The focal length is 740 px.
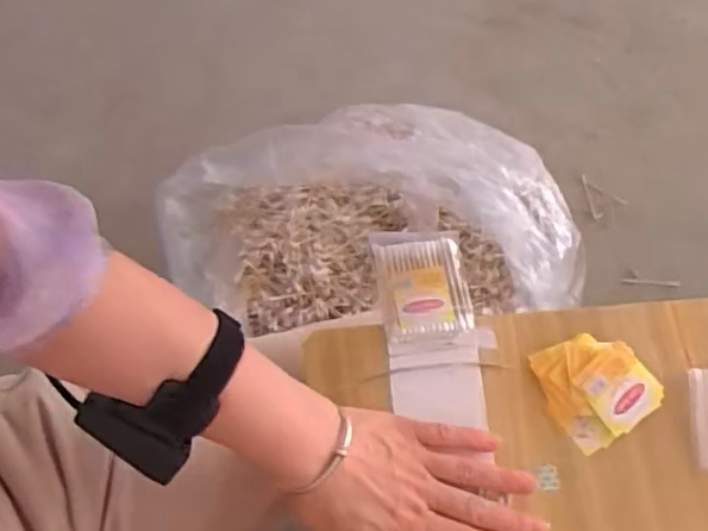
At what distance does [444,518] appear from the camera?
0.447 m

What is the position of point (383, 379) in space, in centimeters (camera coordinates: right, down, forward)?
(2.0, 7.8, 50.6)

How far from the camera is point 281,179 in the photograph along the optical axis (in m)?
0.960

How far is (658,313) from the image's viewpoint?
512 millimetres

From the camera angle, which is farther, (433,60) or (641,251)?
(433,60)

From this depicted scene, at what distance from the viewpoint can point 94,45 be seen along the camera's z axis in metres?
1.505

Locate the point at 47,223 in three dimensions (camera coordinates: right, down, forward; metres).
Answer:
(-0.149, -0.020, 0.354)

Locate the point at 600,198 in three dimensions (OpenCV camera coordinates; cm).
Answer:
(35.1, -9.6, 105.8)

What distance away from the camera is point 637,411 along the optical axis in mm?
480

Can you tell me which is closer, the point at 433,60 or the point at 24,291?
the point at 24,291

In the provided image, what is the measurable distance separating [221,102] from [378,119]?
0.529m

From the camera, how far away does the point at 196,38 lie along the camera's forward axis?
144.1 cm

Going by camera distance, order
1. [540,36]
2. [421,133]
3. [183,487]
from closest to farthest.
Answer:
[183,487]
[421,133]
[540,36]

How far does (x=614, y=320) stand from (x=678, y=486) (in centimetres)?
11.2

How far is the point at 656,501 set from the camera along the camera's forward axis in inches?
18.47

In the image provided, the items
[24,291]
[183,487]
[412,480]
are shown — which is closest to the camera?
[24,291]

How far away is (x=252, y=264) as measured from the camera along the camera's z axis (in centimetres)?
92.0

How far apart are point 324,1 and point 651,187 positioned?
0.639 meters

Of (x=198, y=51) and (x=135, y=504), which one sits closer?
(x=135, y=504)

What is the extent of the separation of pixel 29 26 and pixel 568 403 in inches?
56.91

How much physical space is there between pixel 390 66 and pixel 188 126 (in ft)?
1.505

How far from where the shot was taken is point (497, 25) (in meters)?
1.213

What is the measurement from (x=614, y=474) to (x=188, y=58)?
122.1cm
